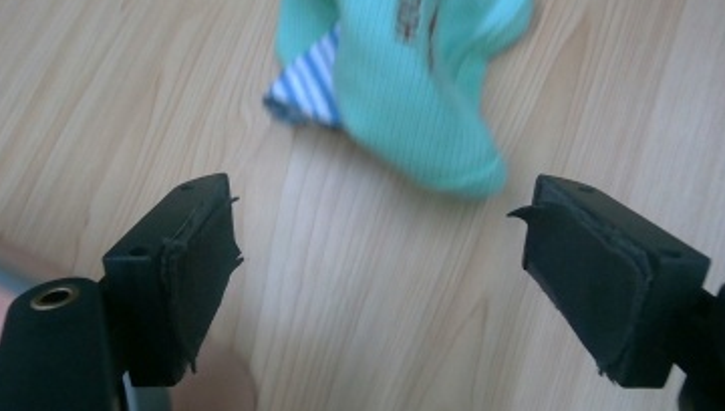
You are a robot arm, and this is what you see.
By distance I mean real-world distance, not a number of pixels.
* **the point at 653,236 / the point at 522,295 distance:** 122 millimetres
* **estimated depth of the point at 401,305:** 200 millimetres
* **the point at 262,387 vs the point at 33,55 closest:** The point at 262,387
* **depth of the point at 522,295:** 189 millimetres
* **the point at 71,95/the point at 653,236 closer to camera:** The point at 653,236
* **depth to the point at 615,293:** 75 millimetres
